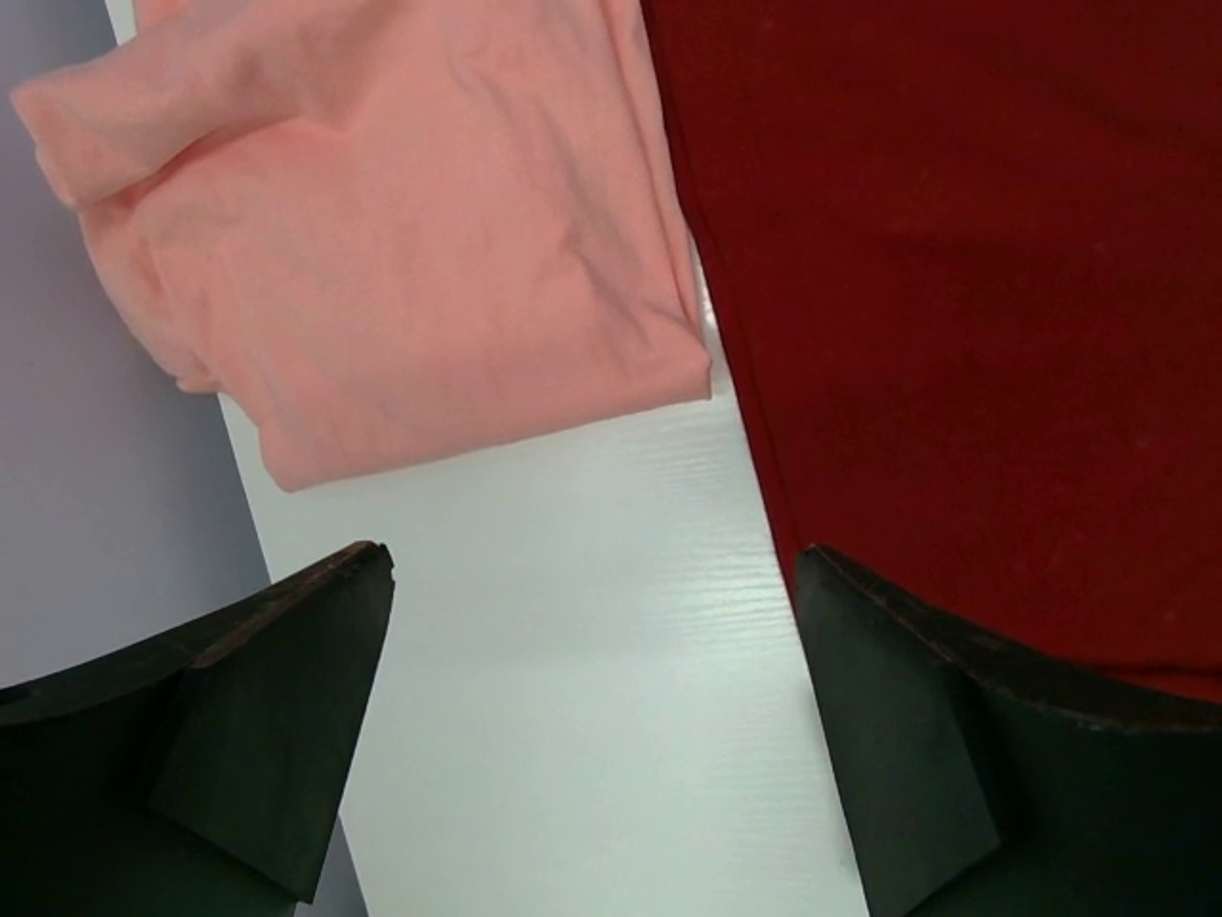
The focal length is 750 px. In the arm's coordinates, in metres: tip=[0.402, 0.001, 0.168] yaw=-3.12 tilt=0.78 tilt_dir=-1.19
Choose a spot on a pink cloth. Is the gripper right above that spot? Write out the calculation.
Pink cloth: pixel (384, 220)
Spot straight below the gripper: (730, 449)
Gap right in the image ≈ -0.120 m
Gap up in the image ≈ 0.086 m
Image right, in the arm's axes = (cos(yaw), sin(yaw)) = (cos(-3.12), sin(-3.12)) = (-1.000, -0.022)
Image up, in the arm's axes = (-sin(yaw), cos(yaw)) = (0.022, -1.000)
Move = gap right × image right + gap up × image up = -0.120 × (-1.000, -0.022) + 0.086 × (0.022, -1.000) = (0.122, -0.083) m
Target = tip + move = (0.402, 0.001) + (0.122, -0.083) = (0.524, -0.082) m
Length of the move = √(0.122² + (-0.083)²) = 0.148 m
Lined up (within 0.02 m)? 0.148 ≥ 0.02, so no
